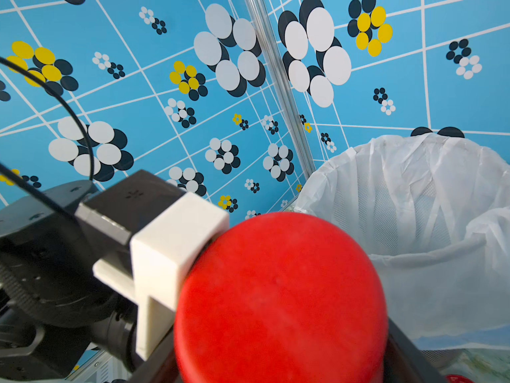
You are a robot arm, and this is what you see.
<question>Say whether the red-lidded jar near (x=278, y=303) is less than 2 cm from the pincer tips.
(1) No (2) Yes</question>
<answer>1</answer>
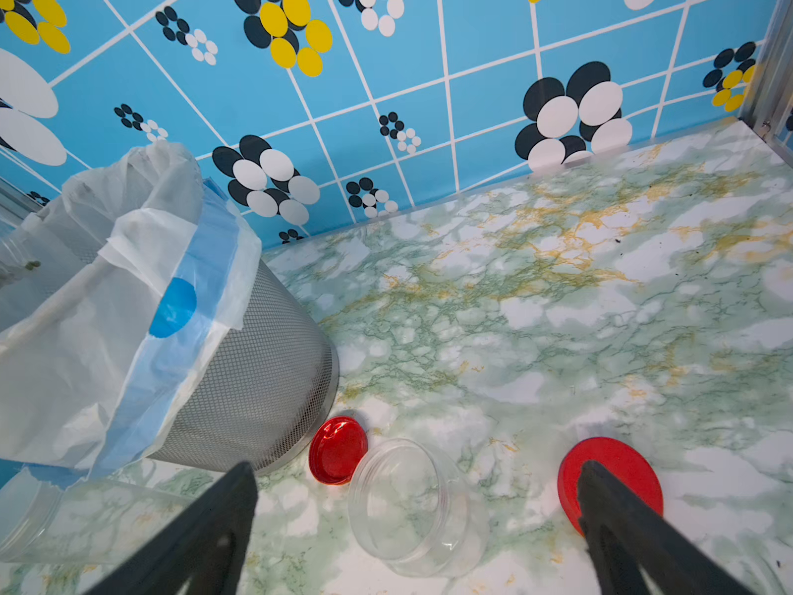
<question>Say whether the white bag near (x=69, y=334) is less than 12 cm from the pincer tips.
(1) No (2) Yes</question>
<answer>1</answer>
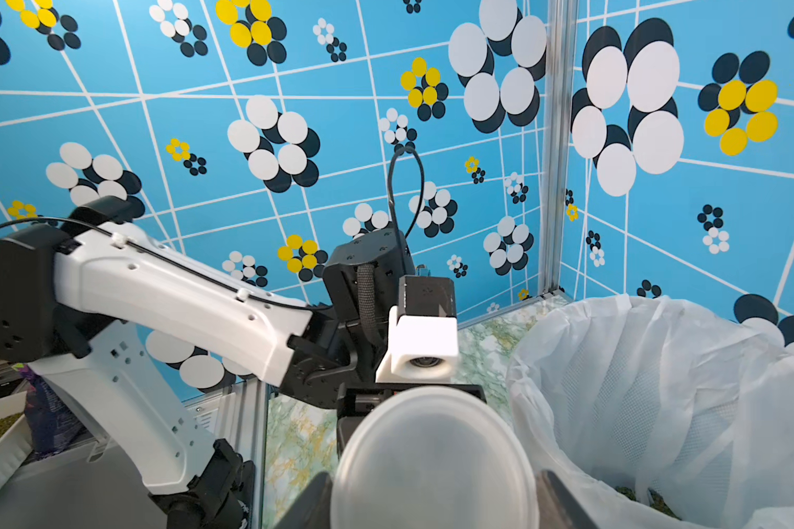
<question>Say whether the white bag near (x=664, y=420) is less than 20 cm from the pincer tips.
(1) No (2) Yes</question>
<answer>1</answer>
